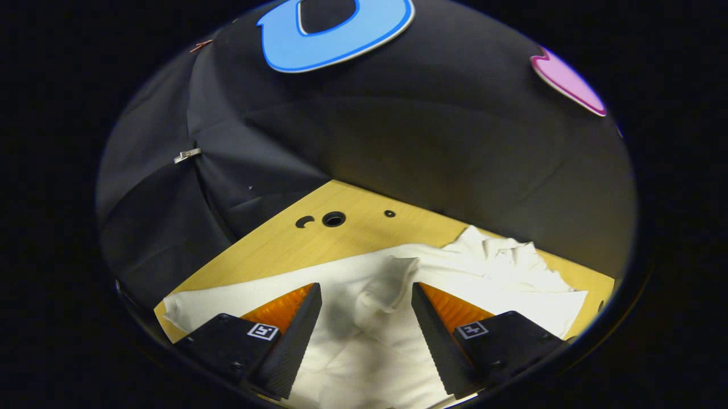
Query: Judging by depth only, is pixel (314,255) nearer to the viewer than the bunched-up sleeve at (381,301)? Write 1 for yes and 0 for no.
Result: 0
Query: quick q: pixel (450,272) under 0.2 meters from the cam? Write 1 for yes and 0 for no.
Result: 0
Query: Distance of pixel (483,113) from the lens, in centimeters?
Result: 15.3
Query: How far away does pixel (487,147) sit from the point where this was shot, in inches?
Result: 7.5
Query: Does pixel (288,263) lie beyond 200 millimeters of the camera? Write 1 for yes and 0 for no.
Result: 1
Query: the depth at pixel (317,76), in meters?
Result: 0.212
